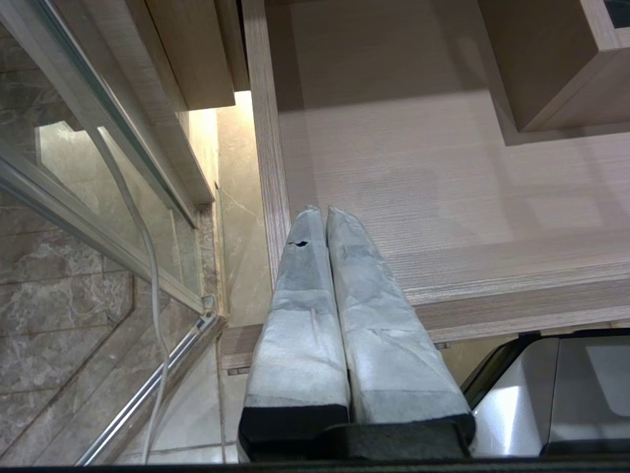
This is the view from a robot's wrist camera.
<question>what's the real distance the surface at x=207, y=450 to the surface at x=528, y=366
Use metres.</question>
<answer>0.418 metres</answer>
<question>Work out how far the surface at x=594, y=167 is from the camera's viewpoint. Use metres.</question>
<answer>0.447 metres</answer>
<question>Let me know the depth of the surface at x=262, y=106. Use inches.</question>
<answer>11.8 inches</answer>
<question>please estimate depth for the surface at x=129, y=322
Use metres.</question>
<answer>0.591 metres</answer>
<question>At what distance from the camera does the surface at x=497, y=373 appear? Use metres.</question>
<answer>0.401 metres</answer>
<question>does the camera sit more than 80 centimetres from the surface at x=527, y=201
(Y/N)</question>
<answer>N</answer>
